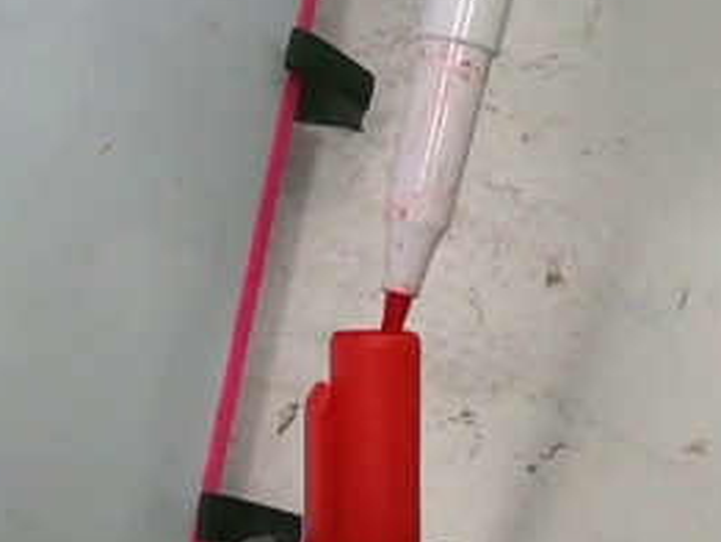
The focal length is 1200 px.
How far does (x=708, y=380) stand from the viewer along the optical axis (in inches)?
14.55

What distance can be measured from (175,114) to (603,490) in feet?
0.539

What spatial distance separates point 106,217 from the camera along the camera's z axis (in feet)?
1.005

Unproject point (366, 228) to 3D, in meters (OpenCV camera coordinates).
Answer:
(0.002, -0.013, 0.385)

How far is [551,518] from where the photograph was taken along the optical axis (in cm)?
34.9

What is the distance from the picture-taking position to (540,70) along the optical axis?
412 millimetres

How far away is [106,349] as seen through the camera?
0.985ft

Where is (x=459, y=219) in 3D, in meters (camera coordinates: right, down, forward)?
(0.032, -0.015, 0.388)

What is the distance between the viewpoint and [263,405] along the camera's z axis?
0.360 meters

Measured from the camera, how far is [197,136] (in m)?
0.334

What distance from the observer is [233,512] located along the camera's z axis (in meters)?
0.309

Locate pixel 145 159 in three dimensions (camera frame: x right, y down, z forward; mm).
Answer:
(-56, -28, 318)

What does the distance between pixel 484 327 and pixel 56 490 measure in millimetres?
147

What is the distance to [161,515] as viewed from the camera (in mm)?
306

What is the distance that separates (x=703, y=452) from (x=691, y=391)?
20 mm
